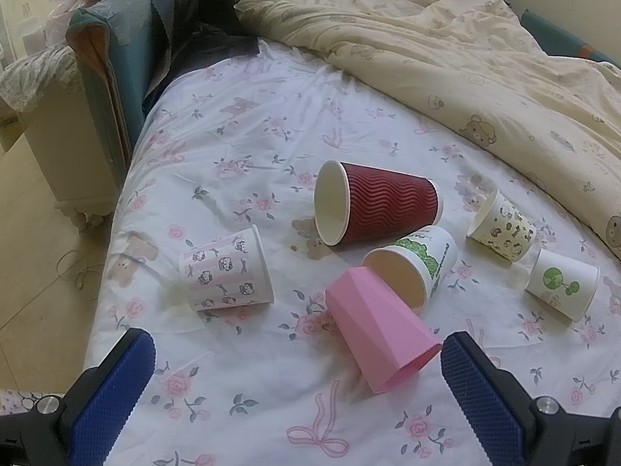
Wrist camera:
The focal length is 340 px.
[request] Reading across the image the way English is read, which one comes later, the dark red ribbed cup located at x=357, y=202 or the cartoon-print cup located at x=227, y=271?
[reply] the dark red ribbed cup
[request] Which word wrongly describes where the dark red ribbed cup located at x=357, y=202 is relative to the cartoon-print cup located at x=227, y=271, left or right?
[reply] left
